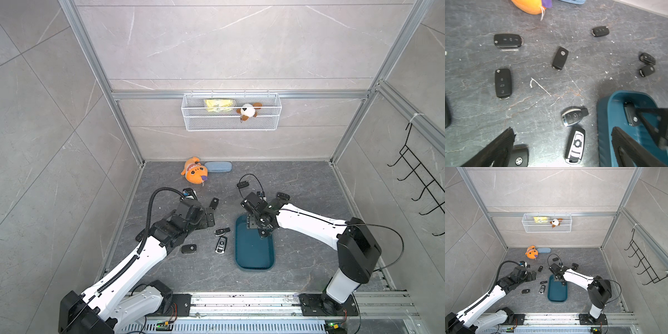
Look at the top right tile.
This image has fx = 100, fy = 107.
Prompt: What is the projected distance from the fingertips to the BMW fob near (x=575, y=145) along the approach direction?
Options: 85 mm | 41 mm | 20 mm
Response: 85 mm

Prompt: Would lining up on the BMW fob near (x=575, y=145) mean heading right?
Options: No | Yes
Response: Yes

